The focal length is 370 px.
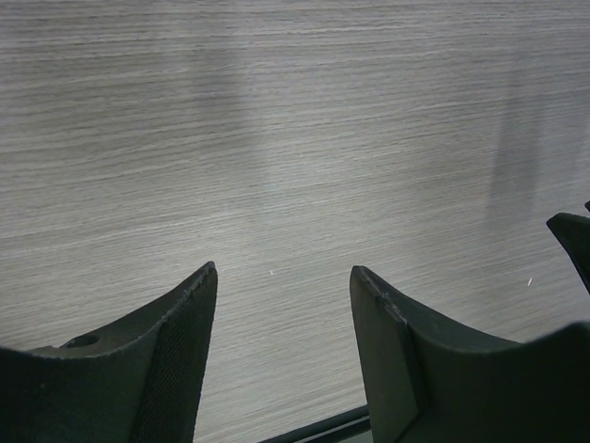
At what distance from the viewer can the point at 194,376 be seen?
0.102m

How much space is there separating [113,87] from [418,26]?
189 mm

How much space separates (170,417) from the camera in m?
0.081

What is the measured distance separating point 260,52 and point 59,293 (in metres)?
0.188

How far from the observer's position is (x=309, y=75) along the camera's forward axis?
22.6cm

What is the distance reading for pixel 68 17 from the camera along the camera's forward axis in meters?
0.176

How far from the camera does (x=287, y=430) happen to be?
339 mm

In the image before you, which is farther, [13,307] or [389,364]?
[13,307]

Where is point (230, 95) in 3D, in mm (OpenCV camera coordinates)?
(-37, -73, 214)

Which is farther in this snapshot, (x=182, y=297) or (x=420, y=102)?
(x=420, y=102)

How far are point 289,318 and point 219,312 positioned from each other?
0.187 ft

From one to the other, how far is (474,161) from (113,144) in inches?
10.32

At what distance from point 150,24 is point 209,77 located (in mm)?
38

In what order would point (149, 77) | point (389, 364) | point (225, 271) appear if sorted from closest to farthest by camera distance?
1. point (389, 364)
2. point (149, 77)
3. point (225, 271)

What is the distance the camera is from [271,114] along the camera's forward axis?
8.91 inches

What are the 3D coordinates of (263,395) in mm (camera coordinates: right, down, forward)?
(-27, 148, 312)

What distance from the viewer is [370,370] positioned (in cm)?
10.7

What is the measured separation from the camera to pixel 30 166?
0.636 ft

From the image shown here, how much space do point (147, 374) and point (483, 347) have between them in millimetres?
61

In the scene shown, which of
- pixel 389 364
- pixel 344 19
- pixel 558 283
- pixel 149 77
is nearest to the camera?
pixel 389 364

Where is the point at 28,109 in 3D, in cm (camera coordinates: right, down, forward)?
(-13.4, -5.6, 18.4)

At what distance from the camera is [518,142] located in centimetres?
30.3
